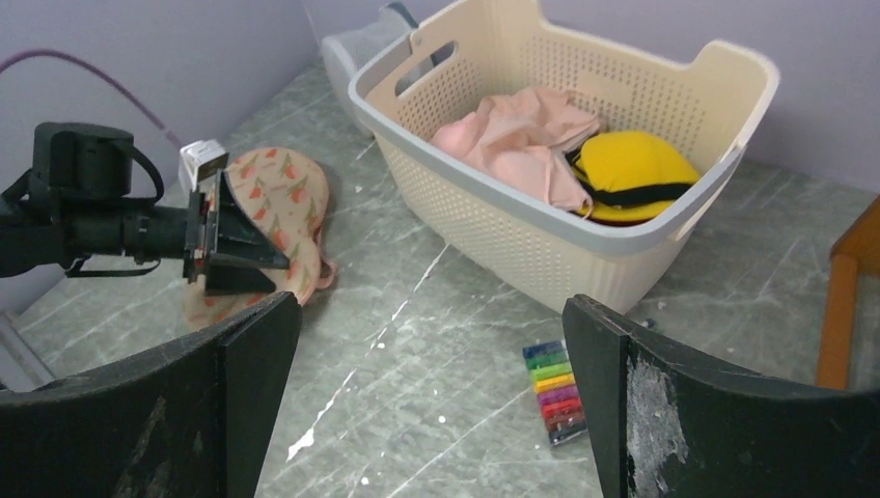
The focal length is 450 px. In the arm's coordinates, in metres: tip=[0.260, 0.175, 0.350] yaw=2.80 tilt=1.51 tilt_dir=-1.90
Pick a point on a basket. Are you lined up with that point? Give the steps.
Basket: pixel (560, 256)
Going straight down, the gripper lands at: (503, 483)
Gap right in the picture ~ 0.071 m
Gap up in the picture ~ 0.158 m
Picture right, in the arm's axes = (cos(yaw), sin(yaw)) = (cos(2.80), sin(2.80)) = (-0.942, 0.335)
Picture up, in the arm's axes = (-sin(yaw), cos(yaw)) = (-0.335, -0.942)
Move = gap right * picture right + gap up * picture up = 0.071 * (-0.942, 0.335) + 0.158 * (-0.335, -0.942) = (-0.120, -0.125) m
Target = tip + move = (0.260, 0.175) + (-0.120, -0.125) = (0.140, 0.050) m
Length of the move = sqrt((-0.120)**2 + (-0.125)**2) = 0.173 m
Lined up (within 0.02 m)? 0.173 >= 0.02, so no
